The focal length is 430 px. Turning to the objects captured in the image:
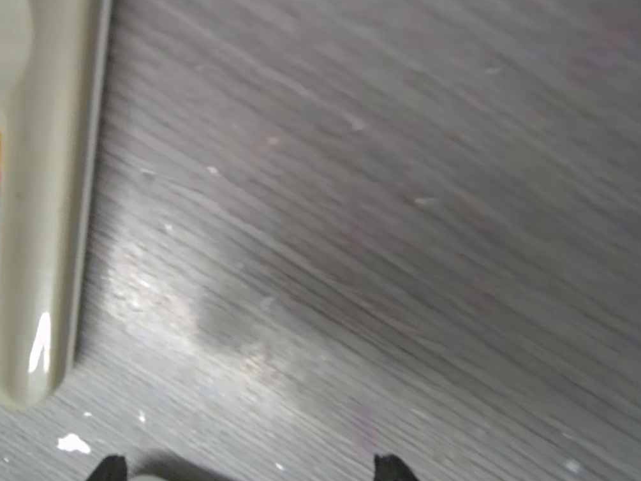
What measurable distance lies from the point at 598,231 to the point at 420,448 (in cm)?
7.2

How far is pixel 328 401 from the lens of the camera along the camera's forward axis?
128mm

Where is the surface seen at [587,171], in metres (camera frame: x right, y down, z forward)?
(0.062, -0.015, 0.112)

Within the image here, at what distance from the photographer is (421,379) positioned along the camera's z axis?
0.414 ft

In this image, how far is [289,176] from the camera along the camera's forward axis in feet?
0.36

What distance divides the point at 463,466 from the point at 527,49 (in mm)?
106

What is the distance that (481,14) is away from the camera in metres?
0.10

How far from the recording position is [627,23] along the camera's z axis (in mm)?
104

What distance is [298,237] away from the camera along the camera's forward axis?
0.12 m

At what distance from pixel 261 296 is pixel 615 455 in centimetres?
10.5

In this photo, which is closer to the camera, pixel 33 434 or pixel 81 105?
pixel 81 105

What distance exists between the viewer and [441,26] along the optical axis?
10.3 centimetres

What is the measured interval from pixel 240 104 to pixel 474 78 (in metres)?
0.06

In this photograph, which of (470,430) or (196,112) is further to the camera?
(470,430)

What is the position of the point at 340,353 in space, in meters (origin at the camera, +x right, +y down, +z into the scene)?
(0.005, 0.030, 0.124)

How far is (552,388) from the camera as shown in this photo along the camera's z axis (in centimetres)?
12.7

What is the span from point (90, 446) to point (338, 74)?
0.430 ft

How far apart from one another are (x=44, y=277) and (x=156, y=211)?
32mm

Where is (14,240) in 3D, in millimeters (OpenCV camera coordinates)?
(-75, 0, 94)

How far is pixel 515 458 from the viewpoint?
13.3 cm

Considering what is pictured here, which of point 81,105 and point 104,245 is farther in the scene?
point 104,245
